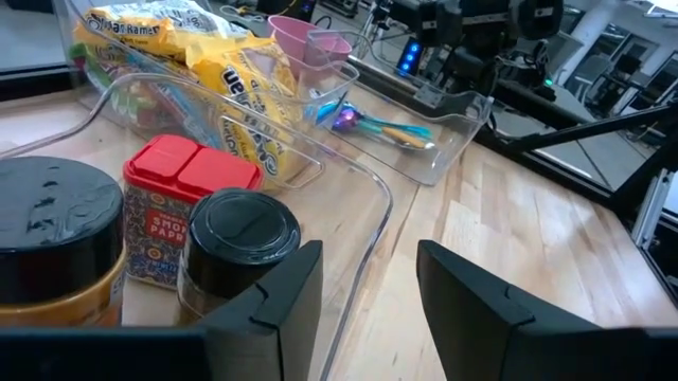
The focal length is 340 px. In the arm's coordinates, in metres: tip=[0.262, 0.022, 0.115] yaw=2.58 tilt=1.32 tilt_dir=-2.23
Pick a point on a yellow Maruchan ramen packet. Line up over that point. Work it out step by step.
Yellow Maruchan ramen packet: pixel (159, 26)
Where the gripper would land: below the picture
Gap right in the picture ≈ -0.159 m
Gap up in the picture ≈ 0.223 m
Picture right, in the arm's axes = (cos(yaw), sin(yaw)) = (cos(2.58), sin(2.58)) = (-0.846, 0.533)
Picture up, in the arm's axes = (-sin(yaw), cos(yaw)) = (-0.533, -0.846)
Move = gap right * picture right + gap up * picture up = -0.159 * (-0.846, 0.533) + 0.223 * (-0.533, -0.846) = (0.016, -0.273) m
Goal = tip + move = (0.262, 0.022) + (0.016, -0.273) = (0.278, -0.251) m
Distance to move = sqrt(0.016^2 + (-0.273)^2) = 0.273 m
Lined up before moving (within 0.02 m)? 0.273 >= 0.02, so no
